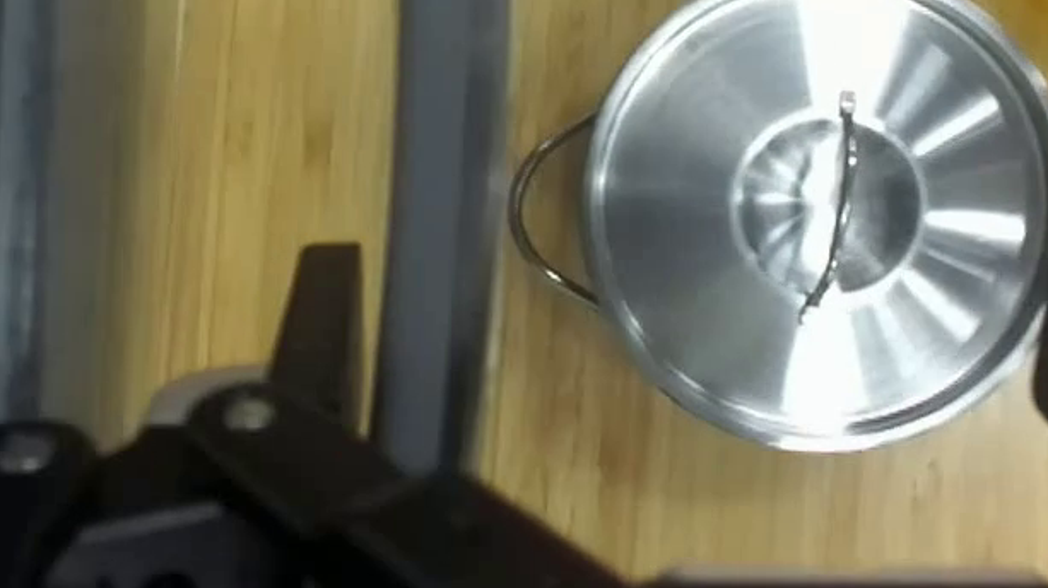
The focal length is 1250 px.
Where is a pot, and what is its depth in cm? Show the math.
Pixel: (831, 176)
Edges: (651, 379), (1004, 36)
Apparent size = sqrt((1004 - 651)^2 + (379 - 36)^2) = 492 px
Real size: about 12.2 cm
Depth = focal length * real size / apparent size = 1250 * 12.2 / 492 = 31.0 cm
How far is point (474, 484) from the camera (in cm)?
9.7
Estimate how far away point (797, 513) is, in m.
0.37
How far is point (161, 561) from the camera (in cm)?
11.1
